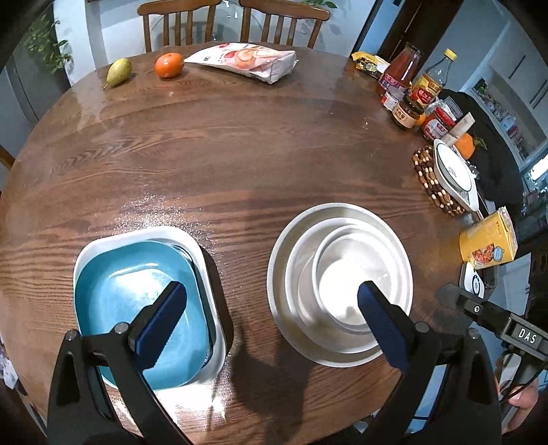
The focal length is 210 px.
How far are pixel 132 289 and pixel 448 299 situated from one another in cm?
28.8

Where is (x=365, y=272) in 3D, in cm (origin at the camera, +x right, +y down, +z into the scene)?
(8.9, 4.8, 18.9)

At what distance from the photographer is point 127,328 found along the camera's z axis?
63 mm

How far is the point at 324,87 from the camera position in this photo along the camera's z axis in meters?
0.38

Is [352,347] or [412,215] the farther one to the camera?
[412,215]

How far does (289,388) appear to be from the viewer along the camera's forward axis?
16.1 centimetres

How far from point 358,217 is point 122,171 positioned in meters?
0.29

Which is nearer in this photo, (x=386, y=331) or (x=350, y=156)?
(x=386, y=331)

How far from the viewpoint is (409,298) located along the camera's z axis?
16.1 centimetres

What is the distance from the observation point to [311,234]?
0.17 m

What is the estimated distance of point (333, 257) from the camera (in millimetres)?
189

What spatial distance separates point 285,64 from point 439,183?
36.9cm

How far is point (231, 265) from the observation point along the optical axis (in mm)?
202

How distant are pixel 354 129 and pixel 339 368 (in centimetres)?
37.1

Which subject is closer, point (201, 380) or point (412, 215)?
point (201, 380)

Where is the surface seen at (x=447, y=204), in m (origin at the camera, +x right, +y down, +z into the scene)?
(0.324, -0.037, 0.296)

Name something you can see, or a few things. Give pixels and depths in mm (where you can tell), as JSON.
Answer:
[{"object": "blue square plate", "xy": [130, 287], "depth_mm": 160}, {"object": "round wooden table", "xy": [239, 154], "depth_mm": 259}, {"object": "pear", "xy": [118, 71]}, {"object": "white square dish", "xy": [144, 234], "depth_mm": 169}, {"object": "snack bag", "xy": [247, 61], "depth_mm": 301}, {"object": "yellow box", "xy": [488, 245]}]

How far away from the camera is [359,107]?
1.243ft
